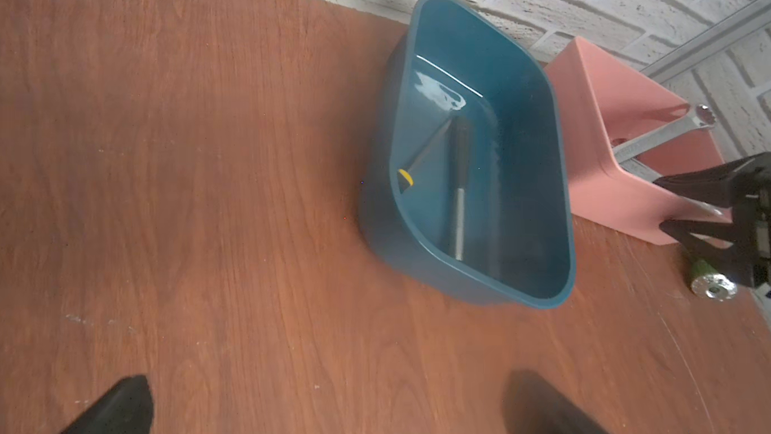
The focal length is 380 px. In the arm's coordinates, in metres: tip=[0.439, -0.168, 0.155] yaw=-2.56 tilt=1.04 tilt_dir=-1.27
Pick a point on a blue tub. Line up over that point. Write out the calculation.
Blue tub: pixel (469, 130)
Going straight down, the gripper lands at: (222, 382)
Error right in the picture ≈ 0.211 m
Error up in the picture ≈ 0.206 m
Picture right, in the arm's axes = (cos(yaw), sin(yaw)) = (cos(-2.56), sin(-2.56)) = (-0.836, -0.549)
Picture up, in the arm's axes = (-sin(yaw), cos(yaw)) = (0.549, -0.836)
Move = error right * picture right + error up * picture up = 0.211 * (-0.836, -0.549) + 0.206 * (0.549, -0.836) = (-0.063, -0.288) m
Goal = tip + move = (0.439, -0.168) + (-0.063, -0.288) = (0.376, -0.456) m
Length of the move = sqrt((-0.063)^2 + (-0.288)^2) = 0.295 m
Already lined up (within 0.02 m)? 0.295 >= 0.02, so no
